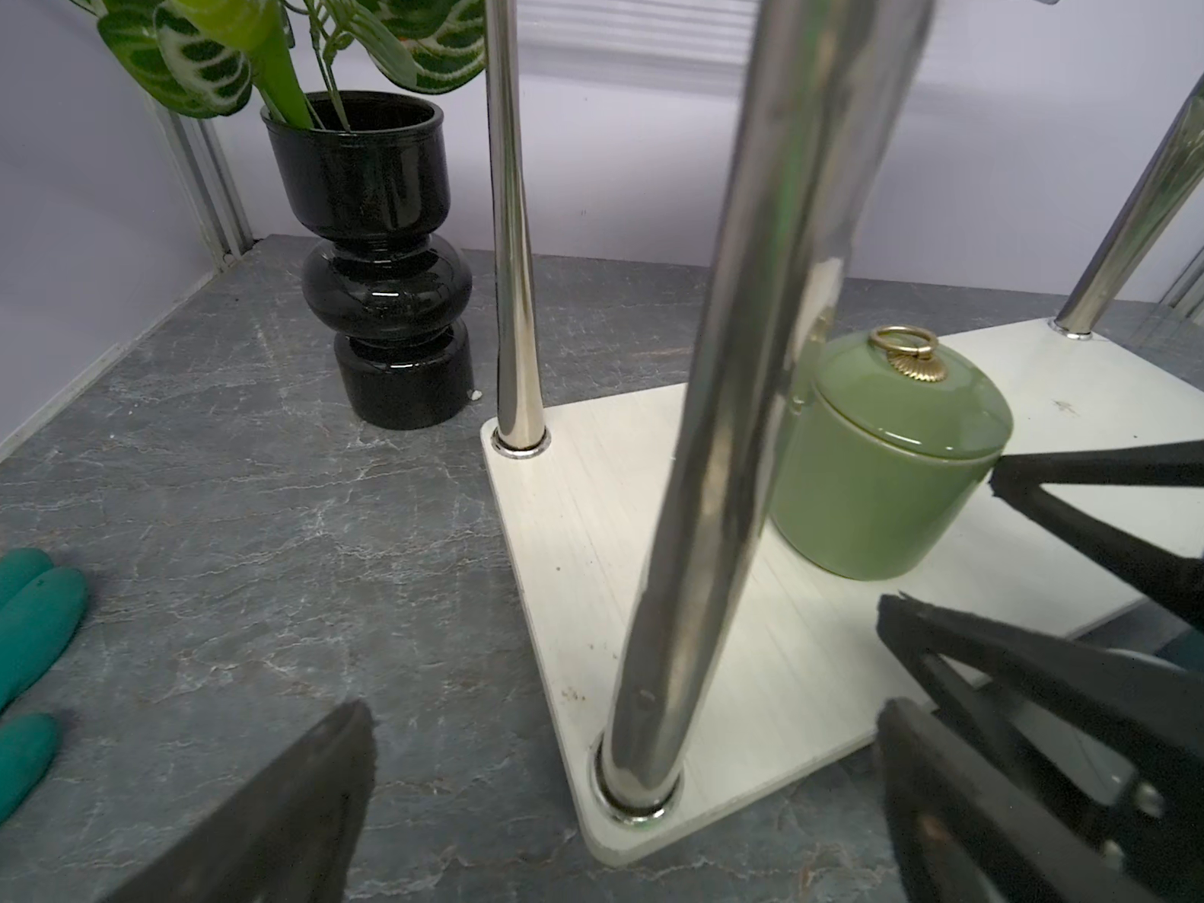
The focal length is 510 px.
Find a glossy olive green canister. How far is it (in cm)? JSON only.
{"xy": [903, 422], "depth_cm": 18.0}
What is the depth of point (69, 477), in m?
0.313
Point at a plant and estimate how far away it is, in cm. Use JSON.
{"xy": [213, 67], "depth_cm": 19.0}
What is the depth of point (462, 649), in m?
0.255
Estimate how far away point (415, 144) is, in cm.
27.1
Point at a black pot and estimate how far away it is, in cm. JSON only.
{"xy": [386, 276], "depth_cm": 30.7}
